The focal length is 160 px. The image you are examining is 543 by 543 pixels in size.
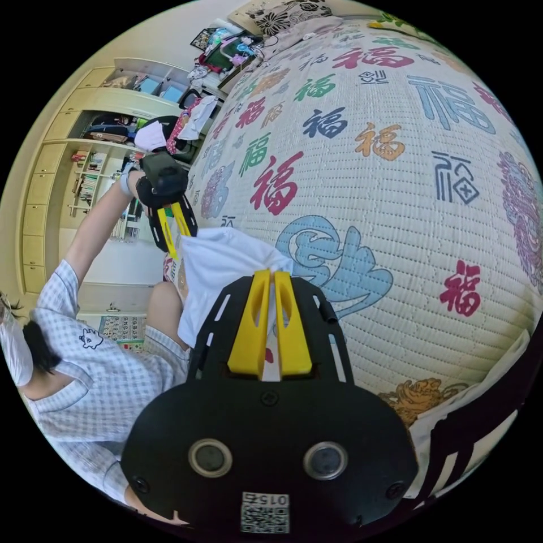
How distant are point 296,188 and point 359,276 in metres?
0.178

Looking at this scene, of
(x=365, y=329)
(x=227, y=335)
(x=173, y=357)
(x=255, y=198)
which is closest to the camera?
(x=227, y=335)

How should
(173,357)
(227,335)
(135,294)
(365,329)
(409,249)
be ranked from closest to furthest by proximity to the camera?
(227,335) → (409,249) → (365,329) → (173,357) → (135,294)

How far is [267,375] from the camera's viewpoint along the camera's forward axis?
269 millimetres

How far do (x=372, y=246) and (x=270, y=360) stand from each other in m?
0.245

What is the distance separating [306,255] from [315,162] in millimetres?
162

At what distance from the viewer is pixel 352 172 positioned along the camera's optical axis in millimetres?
179

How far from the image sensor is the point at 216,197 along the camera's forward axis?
46.0 centimetres

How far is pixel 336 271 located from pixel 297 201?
0.131 m

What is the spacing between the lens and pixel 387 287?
154 mm

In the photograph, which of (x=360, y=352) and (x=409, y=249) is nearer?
(x=409, y=249)

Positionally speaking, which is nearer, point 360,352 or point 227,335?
point 227,335

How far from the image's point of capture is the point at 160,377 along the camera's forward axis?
445 millimetres

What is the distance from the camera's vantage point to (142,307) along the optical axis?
213.9cm

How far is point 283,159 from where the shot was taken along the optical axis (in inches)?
10.61

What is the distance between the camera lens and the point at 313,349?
0.065 meters

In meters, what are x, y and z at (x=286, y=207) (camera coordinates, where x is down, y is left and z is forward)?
(-0.119, -0.028, 0.260)

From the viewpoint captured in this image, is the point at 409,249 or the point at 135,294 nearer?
the point at 409,249

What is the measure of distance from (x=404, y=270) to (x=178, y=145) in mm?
1895

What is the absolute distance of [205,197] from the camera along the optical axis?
1.759ft

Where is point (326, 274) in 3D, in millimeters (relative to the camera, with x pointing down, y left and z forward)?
(-3, -77, 209)

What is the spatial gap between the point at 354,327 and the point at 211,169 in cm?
70.7

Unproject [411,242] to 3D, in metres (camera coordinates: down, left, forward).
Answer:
(-0.038, -0.159, 0.134)
